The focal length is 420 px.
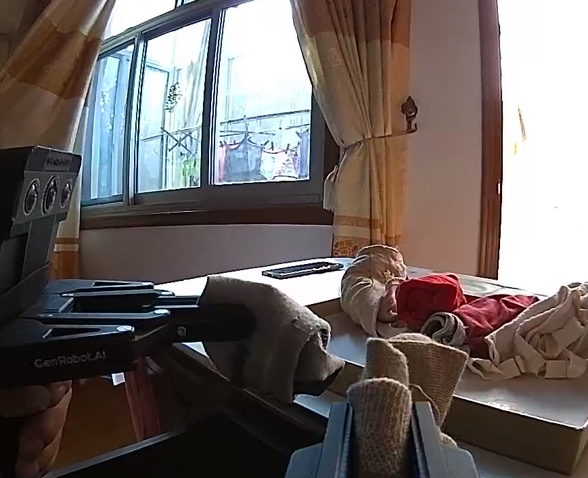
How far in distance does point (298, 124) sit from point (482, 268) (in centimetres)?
83.9

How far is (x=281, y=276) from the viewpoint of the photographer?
73.7 centimetres

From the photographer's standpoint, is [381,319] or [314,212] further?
[314,212]

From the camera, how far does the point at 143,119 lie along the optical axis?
192.4 centimetres

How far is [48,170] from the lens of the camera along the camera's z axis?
176 millimetres

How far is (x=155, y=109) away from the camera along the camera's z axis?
1884mm

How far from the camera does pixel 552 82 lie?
230.1cm

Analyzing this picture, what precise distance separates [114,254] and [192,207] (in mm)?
535

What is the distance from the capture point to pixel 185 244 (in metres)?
1.658

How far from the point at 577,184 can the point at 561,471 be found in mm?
2804

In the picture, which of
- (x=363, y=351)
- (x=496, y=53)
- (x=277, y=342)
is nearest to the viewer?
(x=277, y=342)

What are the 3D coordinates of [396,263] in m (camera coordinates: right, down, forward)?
(0.112, 0.027, 0.446)

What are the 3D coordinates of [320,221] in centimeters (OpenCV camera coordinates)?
(8.6, -5.9, 137.4)

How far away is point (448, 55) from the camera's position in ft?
3.880

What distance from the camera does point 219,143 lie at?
170.0 centimetres

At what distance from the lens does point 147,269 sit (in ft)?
5.845

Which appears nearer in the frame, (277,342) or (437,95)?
(277,342)

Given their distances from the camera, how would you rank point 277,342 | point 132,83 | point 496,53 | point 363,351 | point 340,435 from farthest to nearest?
point 132,83 > point 496,53 > point 363,351 > point 277,342 > point 340,435

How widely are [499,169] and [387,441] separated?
1.253 meters

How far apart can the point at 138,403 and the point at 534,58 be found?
2.969 m

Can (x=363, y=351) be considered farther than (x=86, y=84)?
No

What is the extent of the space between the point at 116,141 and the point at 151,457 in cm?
199.1

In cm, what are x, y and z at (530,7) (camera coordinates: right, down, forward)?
(153.7, -174.7, 227.4)
